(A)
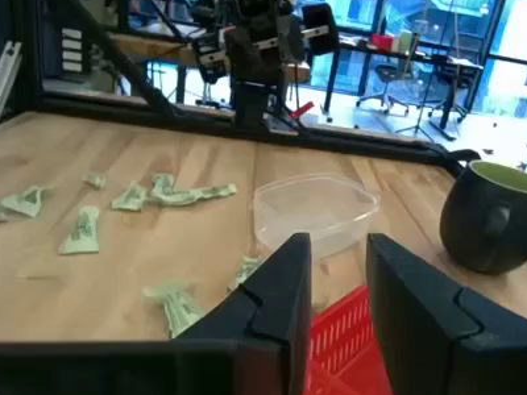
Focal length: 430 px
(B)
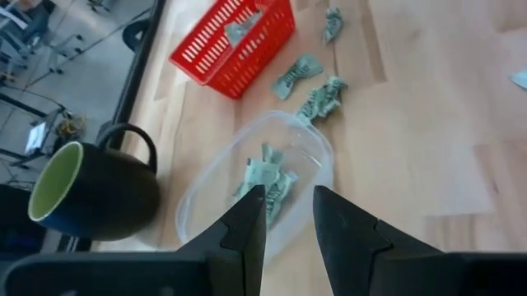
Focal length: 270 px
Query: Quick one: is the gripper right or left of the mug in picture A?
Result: left
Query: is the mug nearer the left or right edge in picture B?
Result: left
